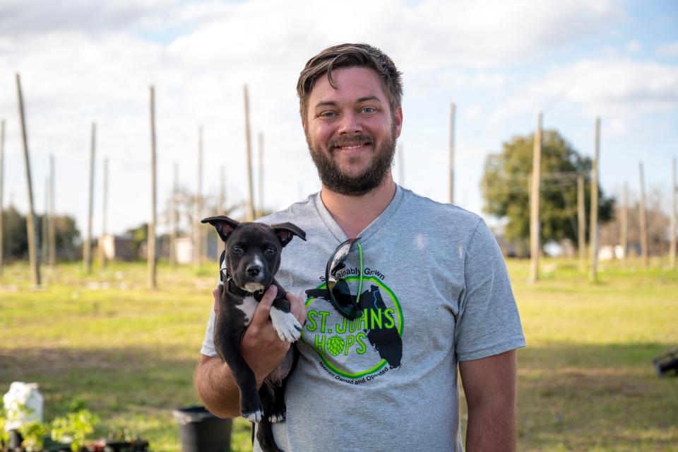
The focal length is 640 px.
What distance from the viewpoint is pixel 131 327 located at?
19250 mm

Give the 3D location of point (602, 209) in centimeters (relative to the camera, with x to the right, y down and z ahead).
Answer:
(2780, -172, 6712)

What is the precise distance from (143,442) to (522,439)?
17.0ft

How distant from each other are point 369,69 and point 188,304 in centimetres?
2395

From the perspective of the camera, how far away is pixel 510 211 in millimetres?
65750

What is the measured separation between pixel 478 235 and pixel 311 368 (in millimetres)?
921

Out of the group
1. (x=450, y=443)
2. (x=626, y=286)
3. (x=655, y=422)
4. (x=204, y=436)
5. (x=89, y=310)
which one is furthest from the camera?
(x=626, y=286)

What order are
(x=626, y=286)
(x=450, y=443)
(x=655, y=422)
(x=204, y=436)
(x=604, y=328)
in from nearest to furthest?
(x=450, y=443), (x=204, y=436), (x=655, y=422), (x=604, y=328), (x=626, y=286)

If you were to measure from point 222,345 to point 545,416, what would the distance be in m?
8.62

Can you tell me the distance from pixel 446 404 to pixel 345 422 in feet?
1.44

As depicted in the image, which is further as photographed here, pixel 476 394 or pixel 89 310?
pixel 89 310

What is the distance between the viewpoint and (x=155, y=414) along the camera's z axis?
9773 millimetres

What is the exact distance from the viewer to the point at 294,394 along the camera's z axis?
9.00 ft

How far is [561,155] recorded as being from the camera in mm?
65250

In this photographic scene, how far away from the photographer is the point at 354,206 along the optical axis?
9.75 feet

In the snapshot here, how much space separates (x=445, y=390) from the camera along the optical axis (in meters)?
2.68

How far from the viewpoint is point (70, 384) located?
11.7 m

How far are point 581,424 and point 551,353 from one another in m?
6.01

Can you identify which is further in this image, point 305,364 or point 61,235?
point 61,235

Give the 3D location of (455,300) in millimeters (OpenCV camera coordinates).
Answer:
(500, 317, 2719)

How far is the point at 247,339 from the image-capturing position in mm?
2699

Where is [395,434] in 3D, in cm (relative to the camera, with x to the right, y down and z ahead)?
(23, 84, 256)

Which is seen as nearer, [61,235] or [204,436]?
[204,436]
